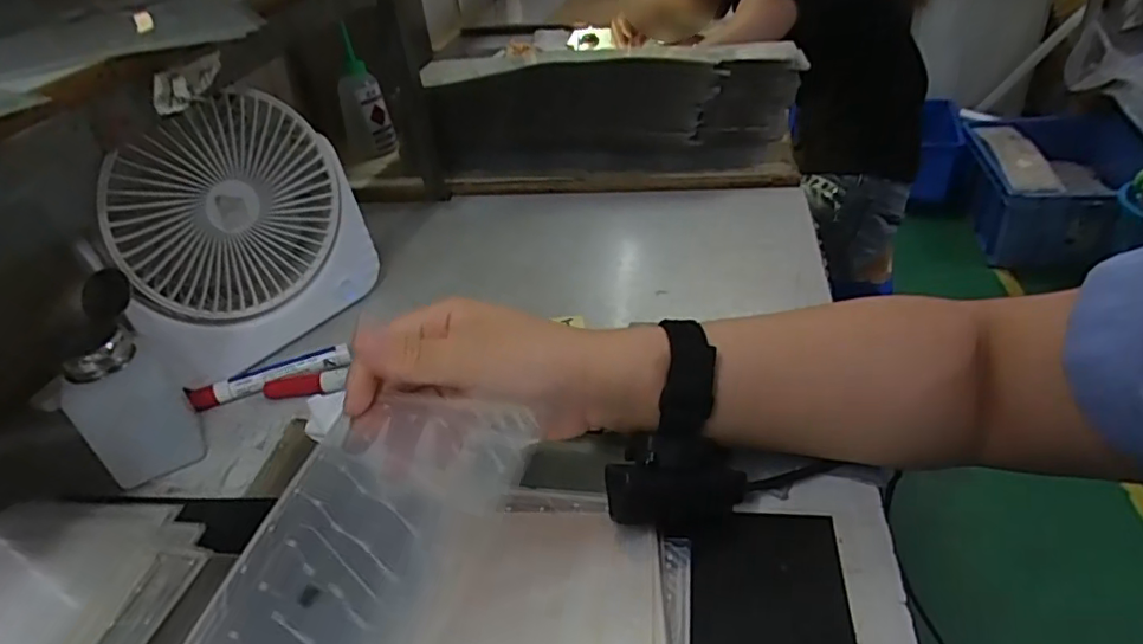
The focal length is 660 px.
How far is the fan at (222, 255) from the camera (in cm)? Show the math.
Opposite edges: (126, 317), (357, 201)
True size ≈ 19.2 cm
Size in pixels = √((357 - 126)² + (317 - 201)²) = 258 px
Depth = focal length · true size / size in pixels = 660 · 19.2 / 258 = 49.1 cm
